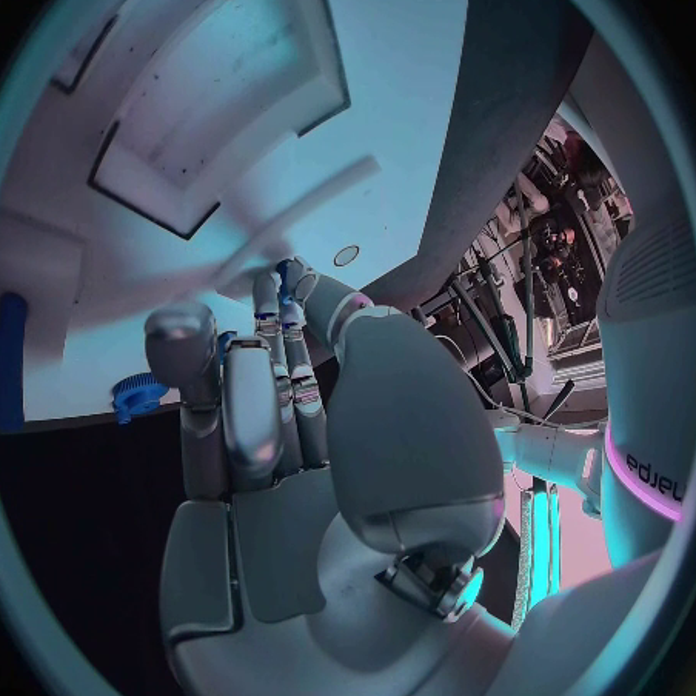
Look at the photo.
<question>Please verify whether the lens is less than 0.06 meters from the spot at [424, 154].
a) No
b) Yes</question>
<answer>a)</answer>
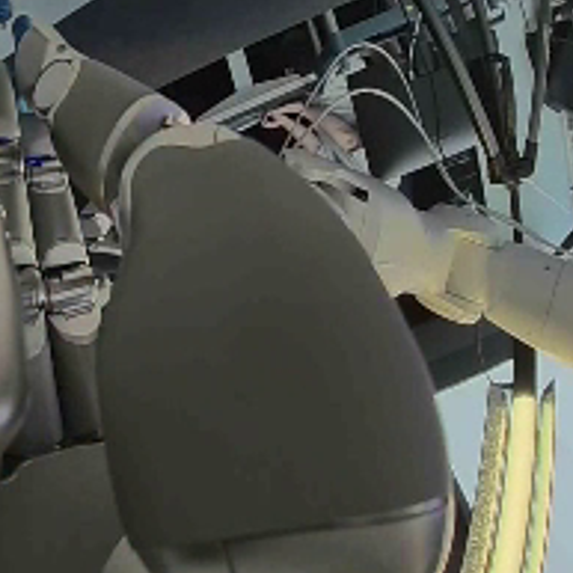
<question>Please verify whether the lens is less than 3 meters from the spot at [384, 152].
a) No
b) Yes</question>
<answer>b)</answer>
